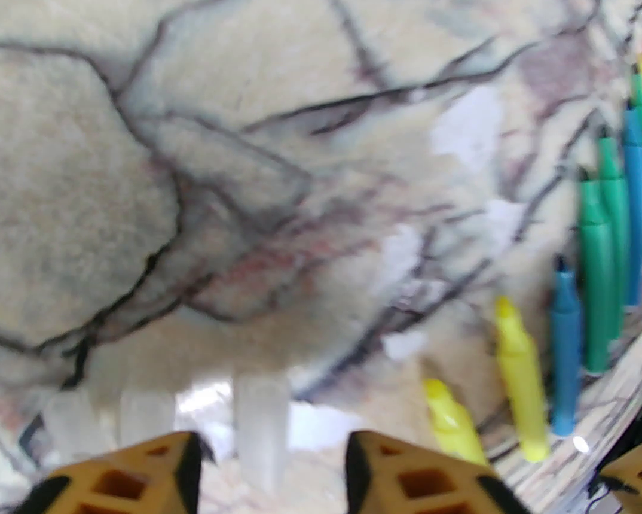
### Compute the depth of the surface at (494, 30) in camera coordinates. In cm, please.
Approximately 11.6 centimeters.

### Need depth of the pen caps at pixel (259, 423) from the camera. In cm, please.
Maybe 11.4 centimeters.

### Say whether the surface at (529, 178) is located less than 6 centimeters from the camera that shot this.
no

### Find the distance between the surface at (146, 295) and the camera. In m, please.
0.094 meters from the camera.

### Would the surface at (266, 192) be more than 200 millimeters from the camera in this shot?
no

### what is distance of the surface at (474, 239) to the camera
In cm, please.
12.9 centimeters or so.

